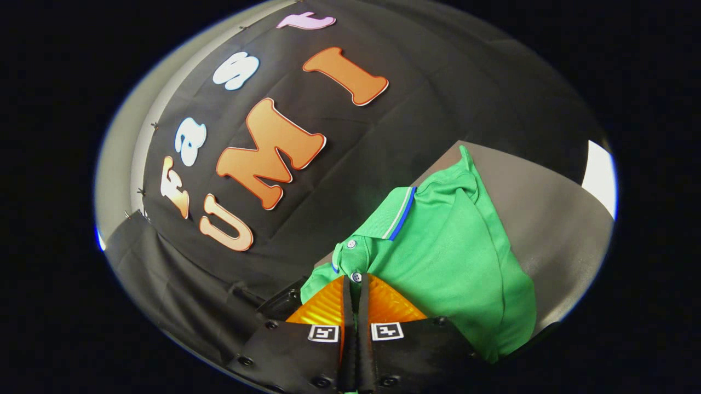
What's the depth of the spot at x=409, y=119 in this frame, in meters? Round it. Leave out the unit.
0.56

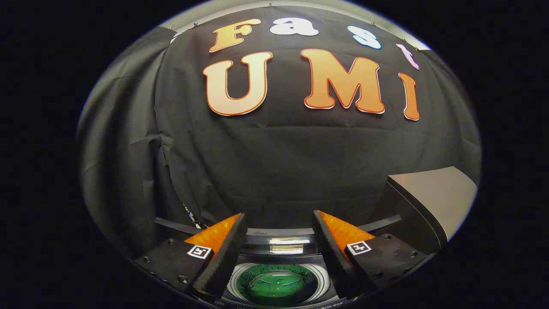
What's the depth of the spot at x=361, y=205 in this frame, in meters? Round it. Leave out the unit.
0.65

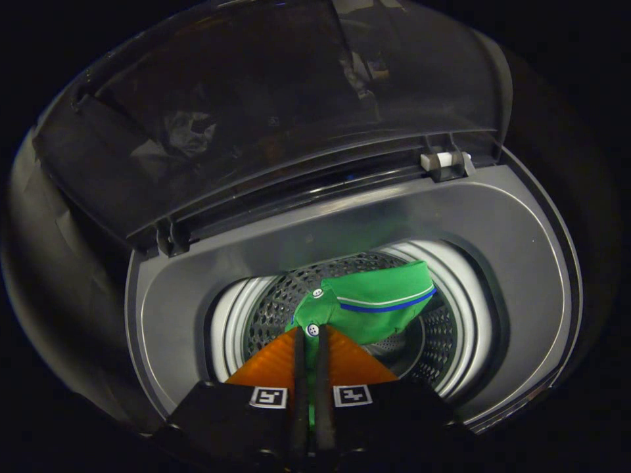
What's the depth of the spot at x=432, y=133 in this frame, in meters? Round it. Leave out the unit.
0.13

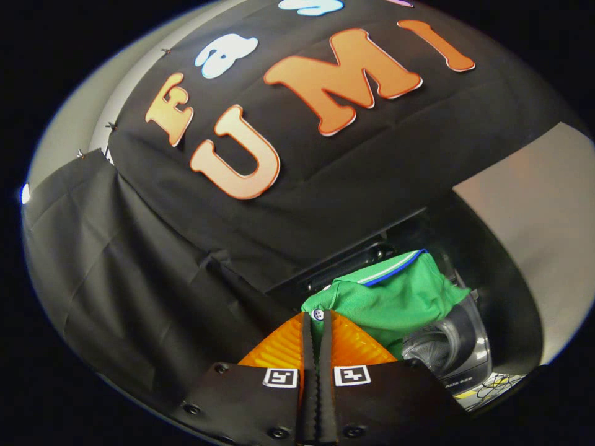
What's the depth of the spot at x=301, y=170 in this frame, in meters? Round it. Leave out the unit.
0.65

